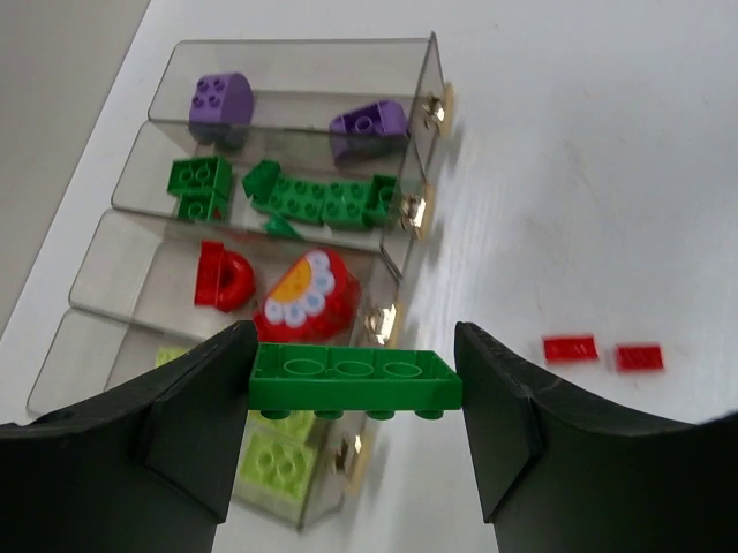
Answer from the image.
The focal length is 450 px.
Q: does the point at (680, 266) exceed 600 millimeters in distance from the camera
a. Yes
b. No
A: b
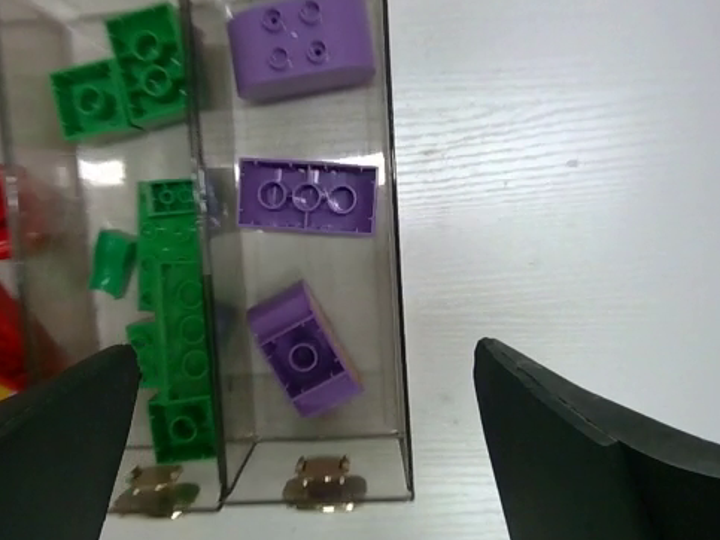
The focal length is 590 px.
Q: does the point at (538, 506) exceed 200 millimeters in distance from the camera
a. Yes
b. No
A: b
